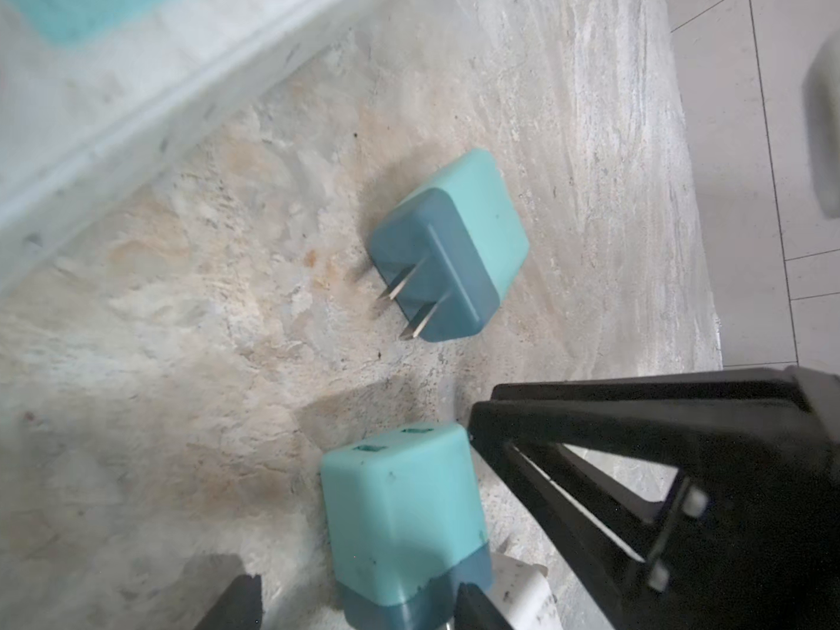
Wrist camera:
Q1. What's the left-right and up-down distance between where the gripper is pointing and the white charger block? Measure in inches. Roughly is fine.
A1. 2 right / 1 down

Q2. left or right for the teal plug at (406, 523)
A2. right

